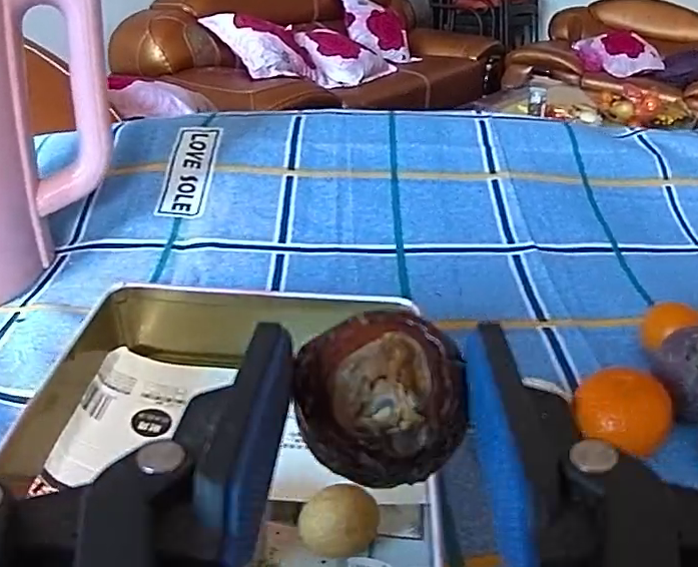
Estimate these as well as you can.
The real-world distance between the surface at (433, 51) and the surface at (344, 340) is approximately 339 cm.
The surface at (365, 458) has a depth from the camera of 12 cm.
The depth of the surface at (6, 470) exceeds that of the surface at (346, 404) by 7 cm.
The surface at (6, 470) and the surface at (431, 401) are 16 cm apart.
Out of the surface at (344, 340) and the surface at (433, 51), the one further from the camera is the surface at (433, 51).
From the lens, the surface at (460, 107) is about 294 cm away.
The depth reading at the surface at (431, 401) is 11 cm.
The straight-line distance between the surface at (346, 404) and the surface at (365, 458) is 1 cm.
